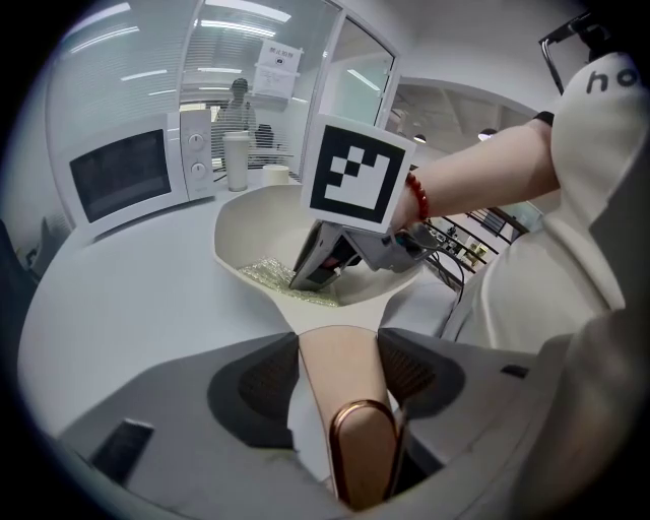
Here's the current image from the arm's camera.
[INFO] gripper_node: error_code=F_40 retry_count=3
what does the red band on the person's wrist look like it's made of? It looks like a string of small red beads.
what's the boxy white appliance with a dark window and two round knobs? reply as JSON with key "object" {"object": "microwave"}
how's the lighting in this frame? Bright indoor light, with dark corners from the lens.
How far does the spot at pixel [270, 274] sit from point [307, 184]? roughly 5.5 in
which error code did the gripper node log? The gripper node logged error code F_40.
